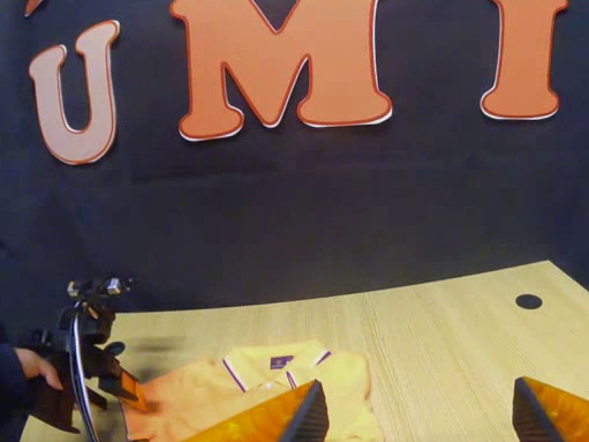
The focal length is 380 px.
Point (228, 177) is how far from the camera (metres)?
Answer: 0.615 m
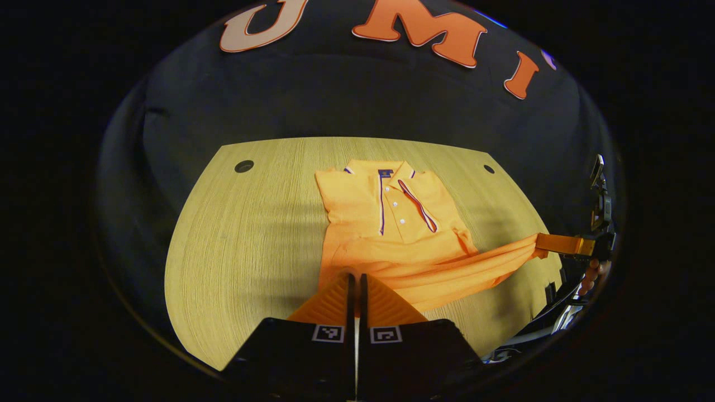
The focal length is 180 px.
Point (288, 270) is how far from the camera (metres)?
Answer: 0.245 m
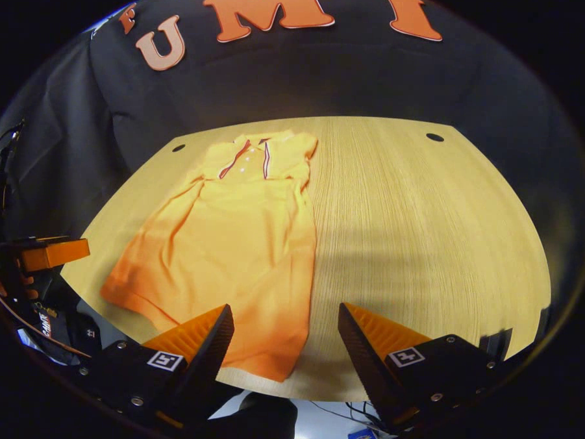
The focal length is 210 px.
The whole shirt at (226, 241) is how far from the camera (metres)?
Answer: 0.267 m
